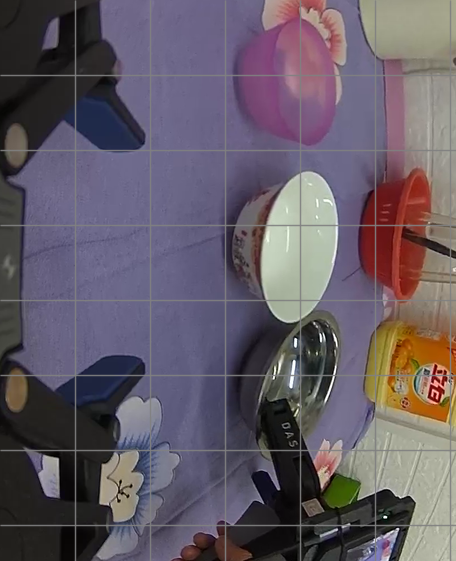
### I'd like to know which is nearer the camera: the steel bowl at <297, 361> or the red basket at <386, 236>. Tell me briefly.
I'd say the steel bowl.

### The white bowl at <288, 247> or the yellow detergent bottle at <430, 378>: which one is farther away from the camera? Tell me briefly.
Farther: the yellow detergent bottle

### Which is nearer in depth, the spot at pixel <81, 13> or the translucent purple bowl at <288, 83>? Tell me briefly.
Going with the spot at pixel <81, 13>.

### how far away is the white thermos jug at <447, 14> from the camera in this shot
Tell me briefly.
It's roughly 373 mm from the lens.

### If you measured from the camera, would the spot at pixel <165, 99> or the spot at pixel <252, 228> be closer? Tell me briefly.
That's the spot at pixel <165, 99>.

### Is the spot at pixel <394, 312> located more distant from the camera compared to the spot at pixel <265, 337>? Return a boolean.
True

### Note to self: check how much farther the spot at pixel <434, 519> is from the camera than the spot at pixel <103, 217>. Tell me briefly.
It's 554 mm farther away.

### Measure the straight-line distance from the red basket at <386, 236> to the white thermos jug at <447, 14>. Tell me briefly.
The distance is about 294 mm.

